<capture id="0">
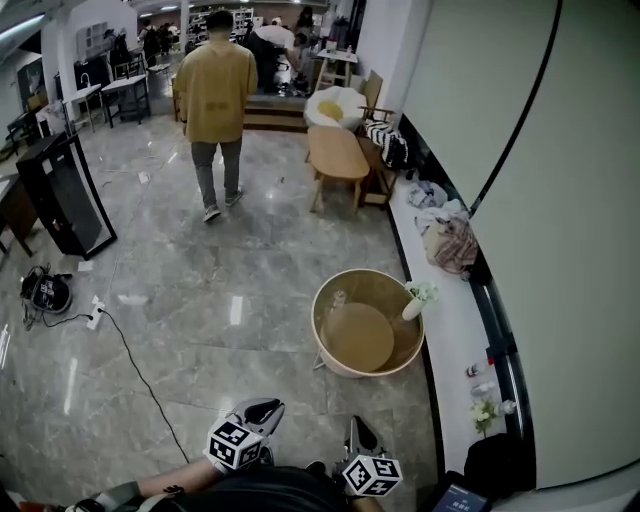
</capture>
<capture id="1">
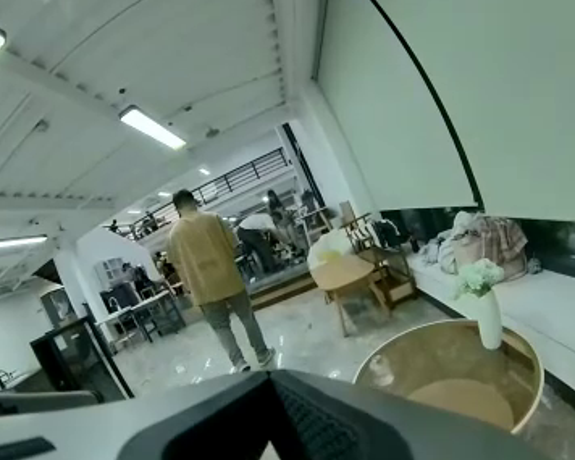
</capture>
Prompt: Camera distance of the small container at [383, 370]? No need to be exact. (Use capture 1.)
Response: Roughly 0.7 meters

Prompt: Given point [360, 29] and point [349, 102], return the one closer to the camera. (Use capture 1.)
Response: Point [360, 29]

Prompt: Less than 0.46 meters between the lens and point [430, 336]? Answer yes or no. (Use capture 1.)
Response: No

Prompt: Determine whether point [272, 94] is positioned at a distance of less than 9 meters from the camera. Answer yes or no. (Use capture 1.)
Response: Yes

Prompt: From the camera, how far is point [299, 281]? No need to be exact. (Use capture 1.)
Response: Roughly 3.9 meters

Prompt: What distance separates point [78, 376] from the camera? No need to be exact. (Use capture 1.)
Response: Roughly 1.3 meters

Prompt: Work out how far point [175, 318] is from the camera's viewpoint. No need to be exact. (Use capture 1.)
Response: Roughly 4.3 meters

